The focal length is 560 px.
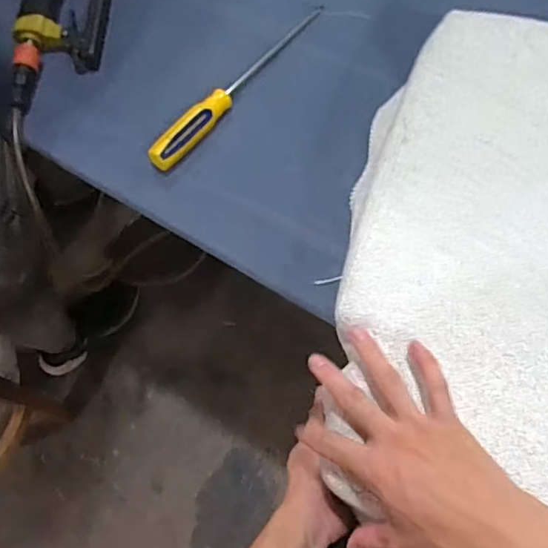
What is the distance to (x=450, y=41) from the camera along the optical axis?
1.840 feet

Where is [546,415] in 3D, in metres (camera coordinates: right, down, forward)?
(0.212, 0.110, 0.434)

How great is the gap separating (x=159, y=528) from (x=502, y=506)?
3.387 feet

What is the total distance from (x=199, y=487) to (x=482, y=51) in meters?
1.029

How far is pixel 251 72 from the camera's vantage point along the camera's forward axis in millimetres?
663

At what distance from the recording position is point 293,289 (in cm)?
57.6

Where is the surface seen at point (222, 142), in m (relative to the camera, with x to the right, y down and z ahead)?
(-0.057, -0.148, 0.632)

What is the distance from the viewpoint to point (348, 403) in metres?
0.427

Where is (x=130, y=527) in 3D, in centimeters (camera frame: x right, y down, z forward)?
(-31.1, 55.1, 120.1)

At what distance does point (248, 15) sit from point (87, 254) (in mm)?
818

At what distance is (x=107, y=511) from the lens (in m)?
1.204

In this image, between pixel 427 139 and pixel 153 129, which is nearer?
pixel 427 139

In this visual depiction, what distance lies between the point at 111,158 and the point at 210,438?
78.7 centimetres

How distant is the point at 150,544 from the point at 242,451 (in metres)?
0.289

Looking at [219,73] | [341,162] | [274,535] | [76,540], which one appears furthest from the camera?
[76,540]

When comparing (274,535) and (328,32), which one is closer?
(274,535)

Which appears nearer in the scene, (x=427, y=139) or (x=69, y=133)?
(x=427, y=139)

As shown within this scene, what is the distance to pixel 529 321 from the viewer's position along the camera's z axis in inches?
18.04

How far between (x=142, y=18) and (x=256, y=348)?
778mm

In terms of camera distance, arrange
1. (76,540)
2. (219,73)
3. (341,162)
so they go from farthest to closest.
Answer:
(76,540)
(219,73)
(341,162)

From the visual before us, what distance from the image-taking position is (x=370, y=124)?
0.629 meters

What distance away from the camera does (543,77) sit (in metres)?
0.530

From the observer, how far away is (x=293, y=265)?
22.78 inches
